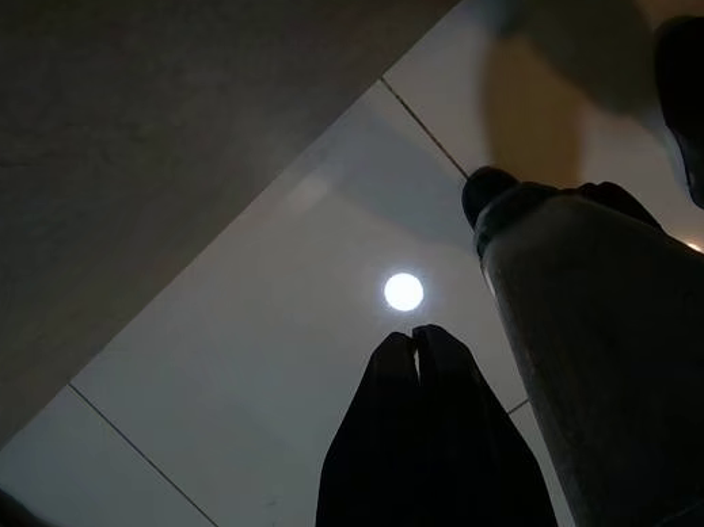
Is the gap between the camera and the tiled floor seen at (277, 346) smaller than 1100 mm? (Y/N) Y
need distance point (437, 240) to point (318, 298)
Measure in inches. It comes to 6.3 in.
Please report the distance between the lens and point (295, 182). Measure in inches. Roughly 24.6 in.
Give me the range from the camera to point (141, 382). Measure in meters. Roughly 0.728 m from the viewpoint.
